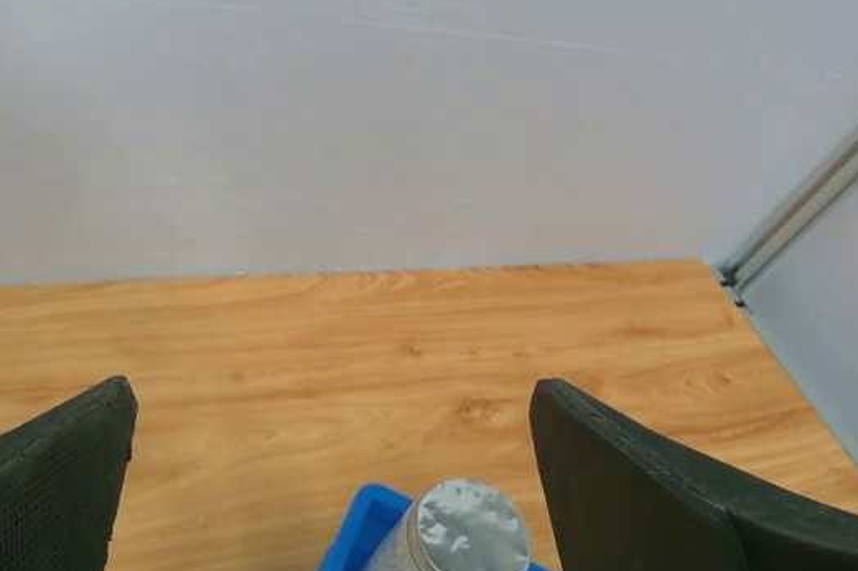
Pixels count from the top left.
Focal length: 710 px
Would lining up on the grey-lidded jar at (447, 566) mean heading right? yes
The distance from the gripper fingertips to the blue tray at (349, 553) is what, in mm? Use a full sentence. From the fingertips, the distance to the blue tray at (349, 553) comes to 259 mm.
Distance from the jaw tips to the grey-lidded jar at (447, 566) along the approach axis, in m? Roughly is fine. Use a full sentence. The grey-lidded jar at (447, 566) lies ahead of the gripper tips, along the gripper axis, by 0.03 m.
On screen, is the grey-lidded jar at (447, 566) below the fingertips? Yes.
